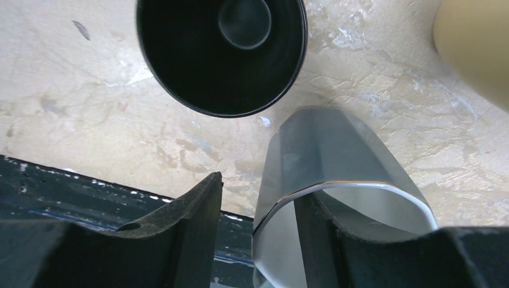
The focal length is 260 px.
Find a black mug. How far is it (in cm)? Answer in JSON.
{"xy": [223, 46], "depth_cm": 17.1}
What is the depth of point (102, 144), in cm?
23.6
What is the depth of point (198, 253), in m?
0.09
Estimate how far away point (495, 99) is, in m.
0.12
